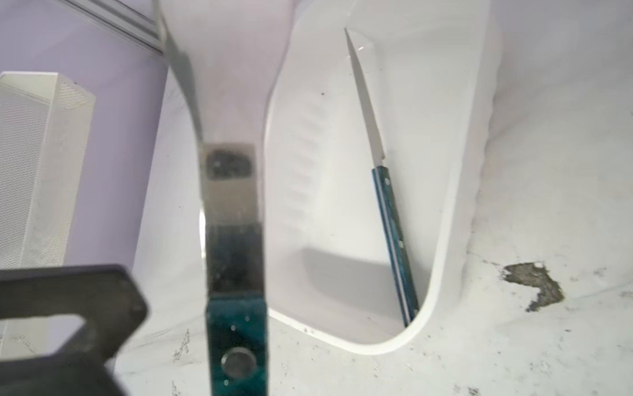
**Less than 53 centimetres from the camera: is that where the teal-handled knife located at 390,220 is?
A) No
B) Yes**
B) Yes

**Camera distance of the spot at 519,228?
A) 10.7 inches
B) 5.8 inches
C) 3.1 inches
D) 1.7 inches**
A) 10.7 inches

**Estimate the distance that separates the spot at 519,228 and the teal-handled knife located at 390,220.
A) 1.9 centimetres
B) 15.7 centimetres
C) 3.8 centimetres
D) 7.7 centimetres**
D) 7.7 centimetres

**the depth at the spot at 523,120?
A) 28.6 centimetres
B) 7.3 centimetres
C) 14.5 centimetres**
A) 28.6 centimetres

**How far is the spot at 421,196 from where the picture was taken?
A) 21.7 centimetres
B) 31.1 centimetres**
B) 31.1 centimetres

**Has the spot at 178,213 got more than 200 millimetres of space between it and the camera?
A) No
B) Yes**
B) Yes

